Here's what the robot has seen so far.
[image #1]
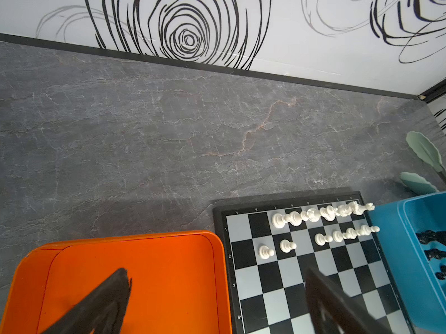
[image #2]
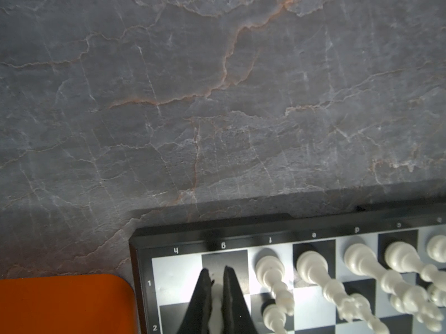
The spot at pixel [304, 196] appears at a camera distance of 5.7 in.
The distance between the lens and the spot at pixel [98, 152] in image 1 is 10.1 in.
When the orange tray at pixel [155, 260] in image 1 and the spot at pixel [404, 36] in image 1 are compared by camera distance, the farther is the spot at pixel [404, 36] in image 1.
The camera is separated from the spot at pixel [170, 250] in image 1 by 9.2 in.
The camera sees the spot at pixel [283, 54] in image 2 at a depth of 5.2 in.
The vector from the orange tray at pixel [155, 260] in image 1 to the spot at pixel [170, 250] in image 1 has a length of 0.8 in.
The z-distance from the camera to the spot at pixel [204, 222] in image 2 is 5.3 in.
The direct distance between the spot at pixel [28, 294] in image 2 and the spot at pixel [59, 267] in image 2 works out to 0.8 in.
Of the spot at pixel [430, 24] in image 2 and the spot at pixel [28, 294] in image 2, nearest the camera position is the spot at pixel [28, 294] in image 2.
